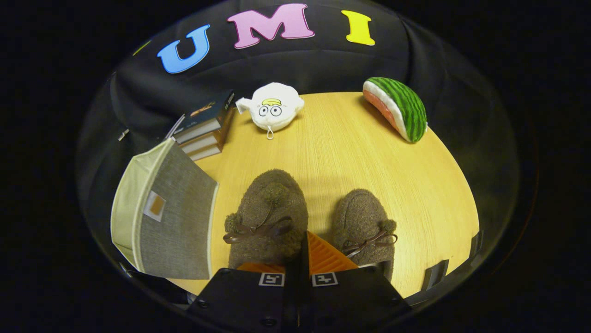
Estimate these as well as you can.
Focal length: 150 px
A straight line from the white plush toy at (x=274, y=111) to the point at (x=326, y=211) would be 30 cm long.
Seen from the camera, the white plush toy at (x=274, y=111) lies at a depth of 37 cm.
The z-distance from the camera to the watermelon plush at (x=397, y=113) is 29 cm.
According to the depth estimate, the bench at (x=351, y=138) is 36 cm from the camera.
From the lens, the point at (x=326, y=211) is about 26 cm away.
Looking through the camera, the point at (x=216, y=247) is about 23 cm away.
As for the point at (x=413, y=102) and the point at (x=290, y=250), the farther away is the point at (x=413, y=102).
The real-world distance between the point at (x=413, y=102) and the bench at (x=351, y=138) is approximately 21 cm.
